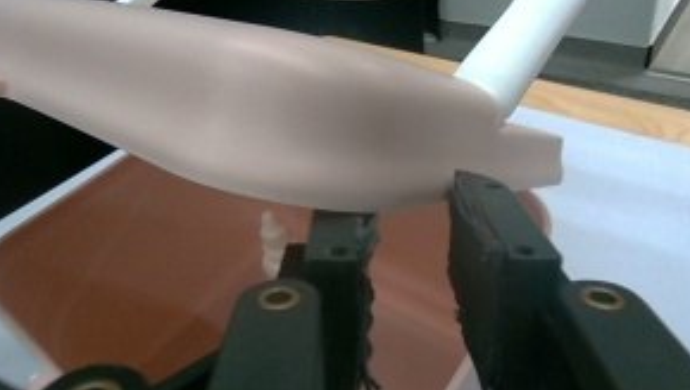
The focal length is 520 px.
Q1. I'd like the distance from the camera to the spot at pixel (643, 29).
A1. Close to 151.8 centimetres.

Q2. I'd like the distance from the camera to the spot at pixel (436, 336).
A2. Close to 30.5 centimetres.

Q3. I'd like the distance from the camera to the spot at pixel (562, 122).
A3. Close to 43.9 centimetres.

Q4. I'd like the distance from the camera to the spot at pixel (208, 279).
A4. Close to 35.3 centimetres.

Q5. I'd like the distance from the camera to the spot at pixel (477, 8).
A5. Close to 185.6 centimetres.

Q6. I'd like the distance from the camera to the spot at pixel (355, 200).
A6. Close to 9.5 centimetres.

